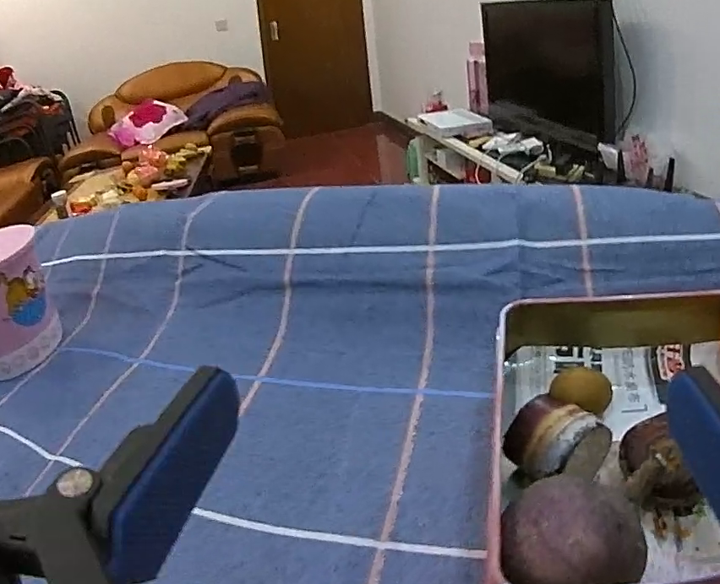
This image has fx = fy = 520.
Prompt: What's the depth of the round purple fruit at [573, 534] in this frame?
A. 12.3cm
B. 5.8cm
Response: A

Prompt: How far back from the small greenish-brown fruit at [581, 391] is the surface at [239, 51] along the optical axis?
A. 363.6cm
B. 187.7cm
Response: A

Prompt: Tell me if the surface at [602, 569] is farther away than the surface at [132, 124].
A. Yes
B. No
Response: B

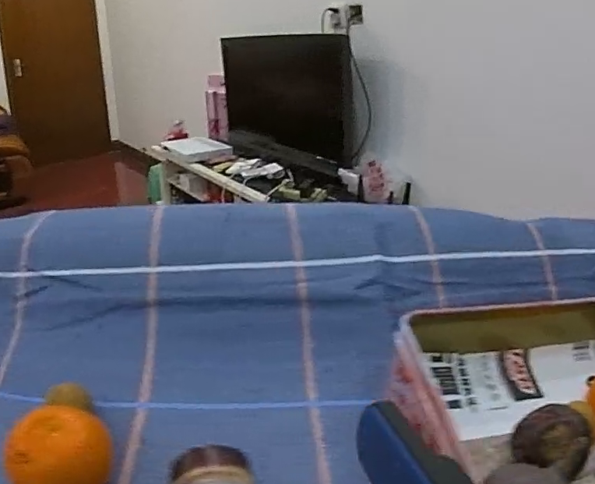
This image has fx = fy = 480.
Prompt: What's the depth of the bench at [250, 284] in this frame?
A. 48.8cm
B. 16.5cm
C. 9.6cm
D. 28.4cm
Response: D

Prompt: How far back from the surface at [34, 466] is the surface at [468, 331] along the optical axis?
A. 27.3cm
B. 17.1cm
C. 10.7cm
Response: C

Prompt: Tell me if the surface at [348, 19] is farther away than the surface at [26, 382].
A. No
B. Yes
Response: B

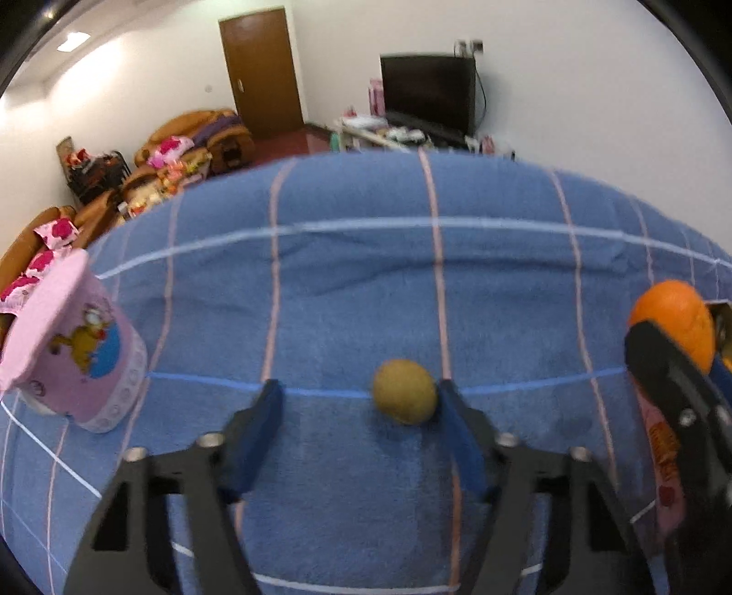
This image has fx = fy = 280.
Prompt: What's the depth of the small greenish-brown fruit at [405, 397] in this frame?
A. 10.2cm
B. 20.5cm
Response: A

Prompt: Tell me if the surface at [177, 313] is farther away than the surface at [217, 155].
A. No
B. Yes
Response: A

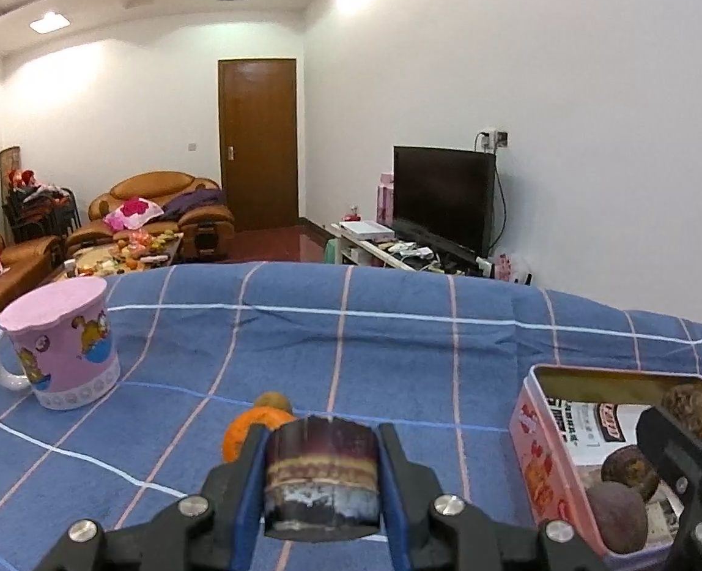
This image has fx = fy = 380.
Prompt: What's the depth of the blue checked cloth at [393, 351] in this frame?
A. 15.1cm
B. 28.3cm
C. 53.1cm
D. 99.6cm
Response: B

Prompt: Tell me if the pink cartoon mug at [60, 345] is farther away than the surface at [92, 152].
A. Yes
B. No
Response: B

